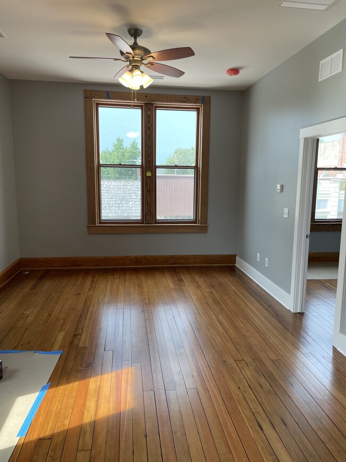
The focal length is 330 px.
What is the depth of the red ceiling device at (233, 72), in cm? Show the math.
Opposite edges: (226, 73), (239, 71)
Real size ≈ 18.6 cm
Apparent size = √((239 - 226)² + (73 - 71)²) = 13 px
Depth = focal length × real size / apparent size = 330 × 18.6 / 13 = 472.2 cm
